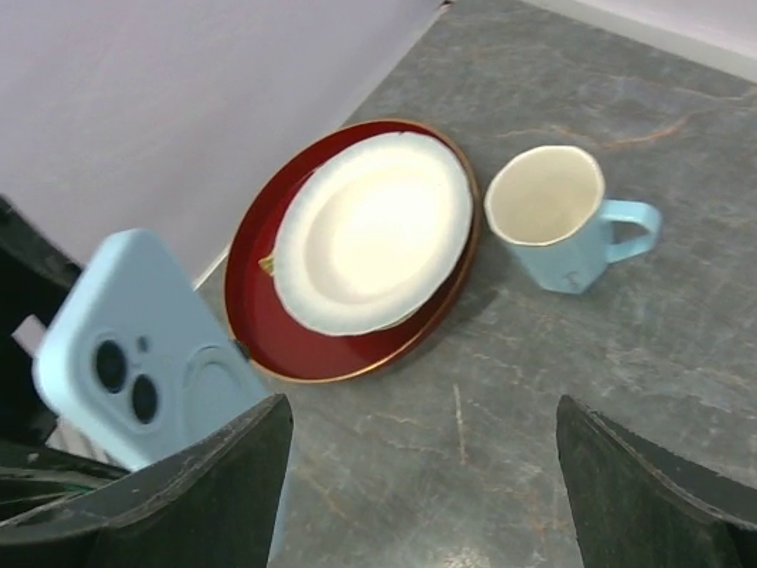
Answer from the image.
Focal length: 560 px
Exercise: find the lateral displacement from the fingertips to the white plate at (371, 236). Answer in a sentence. My estimate is 53 millimetres to the left.
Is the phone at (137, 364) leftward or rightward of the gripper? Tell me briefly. Left, no doubt.
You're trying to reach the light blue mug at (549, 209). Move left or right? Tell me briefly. The light blue mug at (549, 209)? right.
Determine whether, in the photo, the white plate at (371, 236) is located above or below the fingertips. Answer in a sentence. In the photo, the white plate at (371, 236) is above the fingertips.
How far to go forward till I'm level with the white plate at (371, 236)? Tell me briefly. Roughly 342 millimetres.
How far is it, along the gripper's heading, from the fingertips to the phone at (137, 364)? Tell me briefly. Estimated 30 millimetres.
